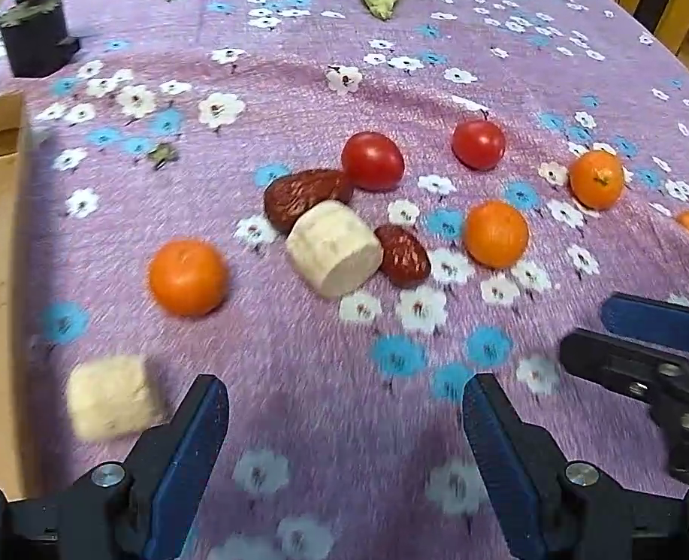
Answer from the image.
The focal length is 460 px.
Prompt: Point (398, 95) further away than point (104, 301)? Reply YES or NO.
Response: YES.

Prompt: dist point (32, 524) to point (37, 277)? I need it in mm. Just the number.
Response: 159

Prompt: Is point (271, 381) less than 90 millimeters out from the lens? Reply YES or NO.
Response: NO.

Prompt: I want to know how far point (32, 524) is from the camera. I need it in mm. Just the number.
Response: 63

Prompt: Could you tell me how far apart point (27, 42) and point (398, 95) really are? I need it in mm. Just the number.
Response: 281

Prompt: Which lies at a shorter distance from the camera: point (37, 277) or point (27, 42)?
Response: point (37, 277)

